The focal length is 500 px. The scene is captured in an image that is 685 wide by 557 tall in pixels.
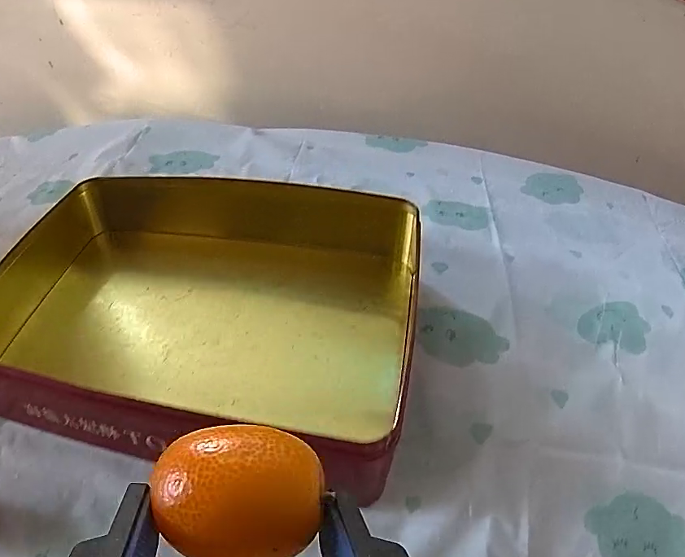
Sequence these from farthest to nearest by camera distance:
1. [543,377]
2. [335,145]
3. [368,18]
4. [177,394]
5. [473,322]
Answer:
[368,18] > [335,145] > [473,322] > [543,377] > [177,394]

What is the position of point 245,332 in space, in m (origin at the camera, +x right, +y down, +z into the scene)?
(-0.055, 0.030, 0.279)

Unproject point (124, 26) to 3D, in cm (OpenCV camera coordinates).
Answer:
(-26.5, -35.1, 56.7)

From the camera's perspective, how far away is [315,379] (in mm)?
257

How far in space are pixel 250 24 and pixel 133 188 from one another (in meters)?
0.332

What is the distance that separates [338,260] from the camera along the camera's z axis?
0.332 meters

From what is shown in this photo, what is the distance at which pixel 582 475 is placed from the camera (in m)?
0.217

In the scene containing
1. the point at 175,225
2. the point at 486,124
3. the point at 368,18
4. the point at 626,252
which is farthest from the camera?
the point at 486,124

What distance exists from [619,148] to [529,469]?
0.480 meters

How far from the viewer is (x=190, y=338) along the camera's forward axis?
0.274 meters

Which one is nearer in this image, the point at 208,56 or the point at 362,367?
the point at 362,367

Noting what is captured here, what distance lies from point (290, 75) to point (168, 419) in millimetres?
504

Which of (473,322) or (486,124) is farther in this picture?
(486,124)

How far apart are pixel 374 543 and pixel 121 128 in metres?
0.520

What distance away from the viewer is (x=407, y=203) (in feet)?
0.988

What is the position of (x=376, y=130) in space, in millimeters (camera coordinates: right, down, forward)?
(47, -183, 606)

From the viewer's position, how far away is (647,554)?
0.185m

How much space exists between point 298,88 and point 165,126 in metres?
0.182

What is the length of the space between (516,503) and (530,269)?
0.591 feet

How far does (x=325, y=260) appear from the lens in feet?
1.094

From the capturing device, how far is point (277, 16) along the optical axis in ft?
1.763

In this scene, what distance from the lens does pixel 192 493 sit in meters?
0.094
